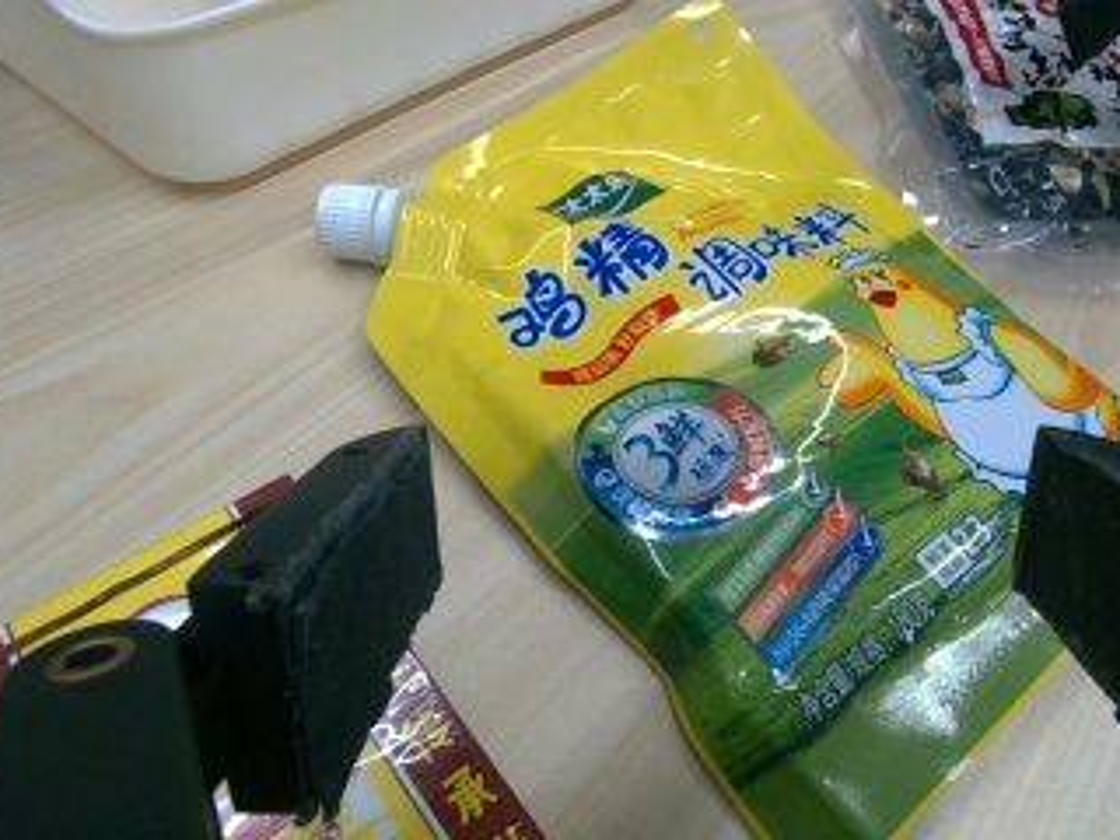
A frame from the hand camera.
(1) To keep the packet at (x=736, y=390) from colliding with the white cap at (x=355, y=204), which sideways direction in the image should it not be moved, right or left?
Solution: left
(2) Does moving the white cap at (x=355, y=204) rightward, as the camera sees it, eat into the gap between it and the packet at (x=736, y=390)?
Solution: yes
